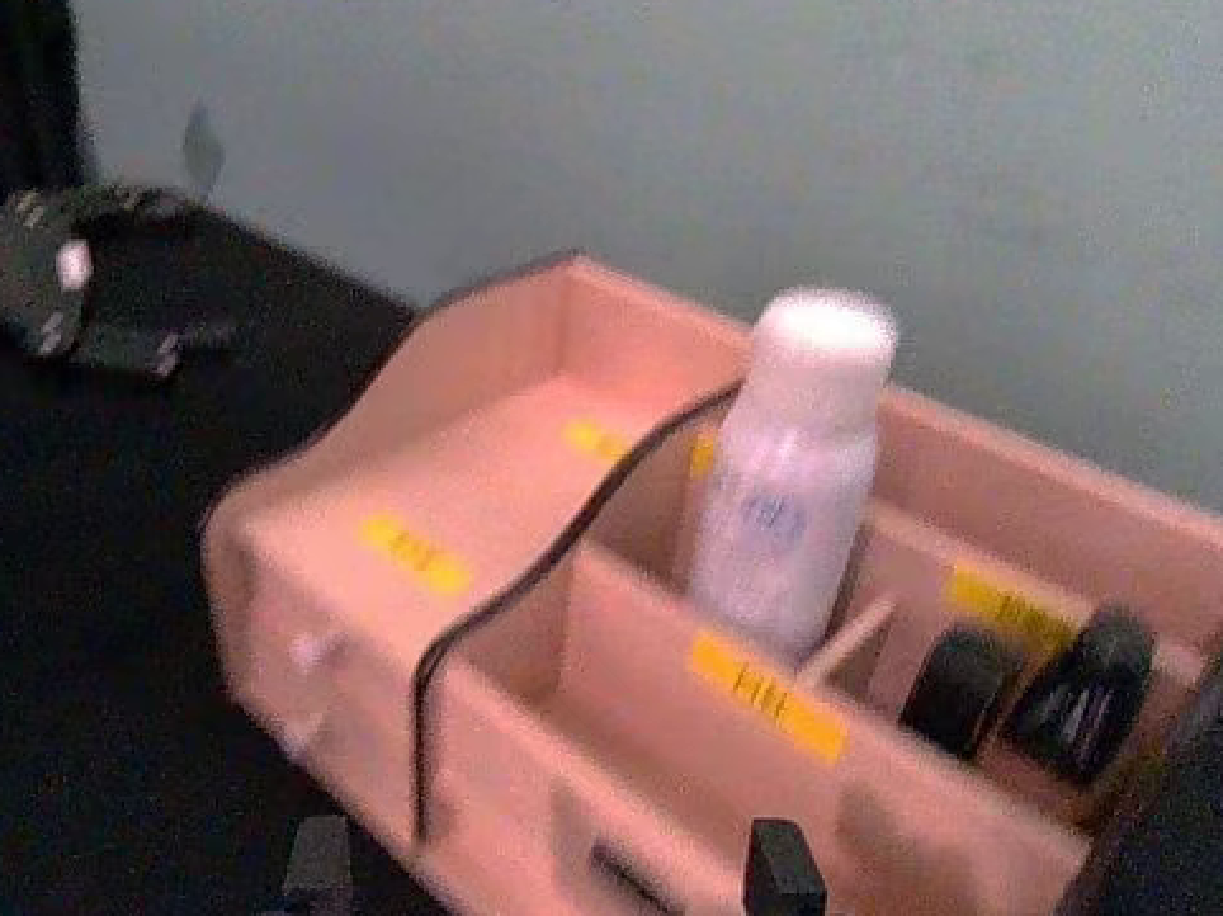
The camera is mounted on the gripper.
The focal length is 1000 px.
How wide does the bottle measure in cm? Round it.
4 centimetres
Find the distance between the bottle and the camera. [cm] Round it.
26 centimetres
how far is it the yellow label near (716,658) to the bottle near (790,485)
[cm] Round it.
6 centimetres
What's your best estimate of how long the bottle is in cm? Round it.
10 centimetres
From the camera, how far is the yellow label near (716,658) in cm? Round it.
29 centimetres
